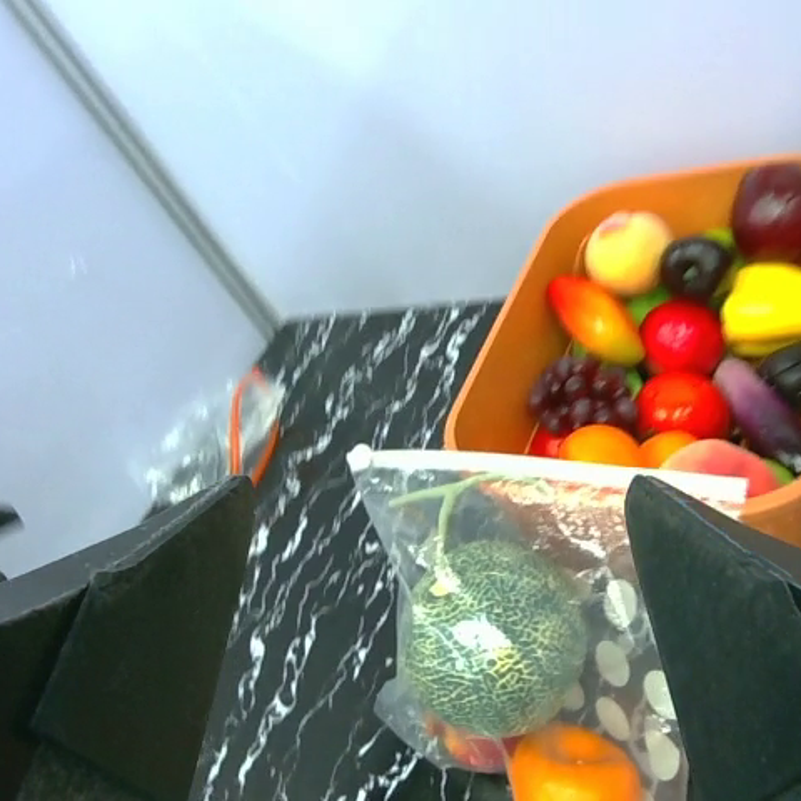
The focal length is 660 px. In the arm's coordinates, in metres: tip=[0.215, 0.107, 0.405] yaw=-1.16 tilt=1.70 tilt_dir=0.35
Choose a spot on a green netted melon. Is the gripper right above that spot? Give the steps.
Green netted melon: at (493, 654)
Going straight down, the gripper lands: below the picture
Offset right in the picture ≈ -0.073 m
Offset up in the picture ≈ 0.086 m
Picture right, in the arm's axes = (cos(yaw), sin(yaw)) = (cos(-1.16), sin(-1.16)) = (0.399, -0.917)
Picture up, in the arm's axes = (-sin(yaw), cos(yaw)) = (0.917, 0.399)
Move = offset right · picture right + offset up · picture up = -0.073 · (0.399, -0.917) + 0.086 · (0.917, 0.399) = (0.050, 0.101) m
Goal = tip + move = (0.215, 0.107) + (0.050, 0.101) = (0.265, 0.208) m
Distance to move = √(0.050² + 0.101²) = 0.113 m
Lined up (within 0.02 m)? 0.113 ≥ 0.02, so no
